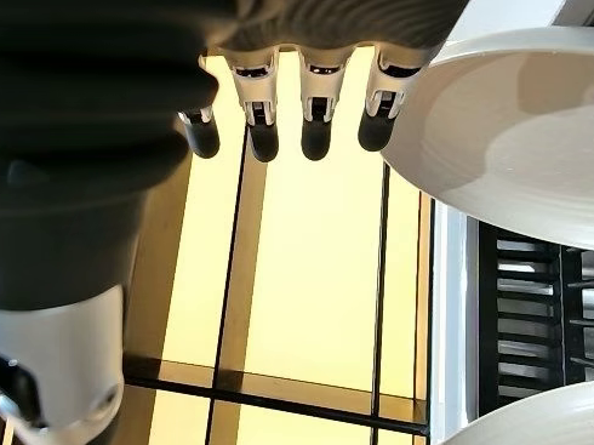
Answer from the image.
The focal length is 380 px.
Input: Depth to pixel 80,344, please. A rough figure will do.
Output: 61mm, roughly.
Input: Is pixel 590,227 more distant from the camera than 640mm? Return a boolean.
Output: false
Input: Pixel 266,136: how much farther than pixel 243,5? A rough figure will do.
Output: By about 102mm.
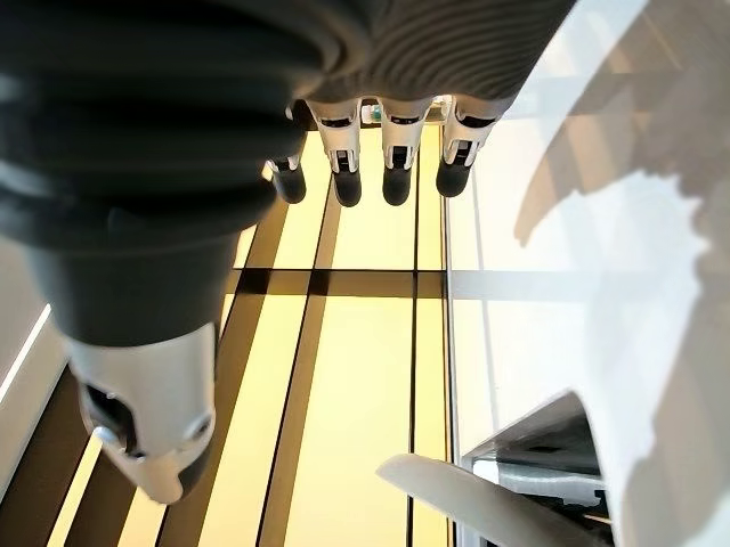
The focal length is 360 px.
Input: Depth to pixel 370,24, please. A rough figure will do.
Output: 63mm, roughly.
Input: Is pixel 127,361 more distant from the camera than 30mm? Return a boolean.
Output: true
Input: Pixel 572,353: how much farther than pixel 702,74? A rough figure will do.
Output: By about 61mm.
